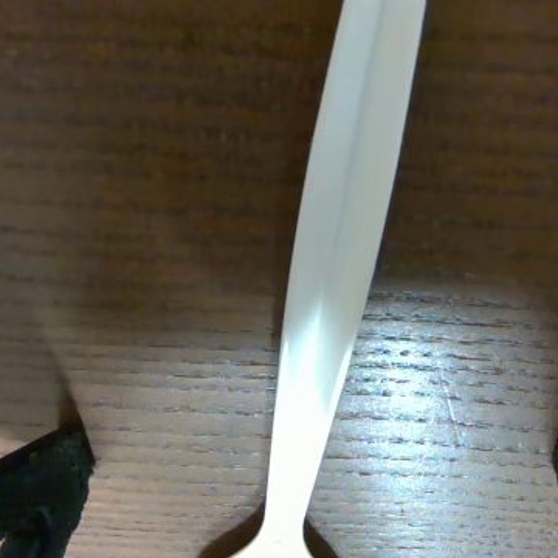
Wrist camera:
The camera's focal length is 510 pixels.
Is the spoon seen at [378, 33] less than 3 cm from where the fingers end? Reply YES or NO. NO
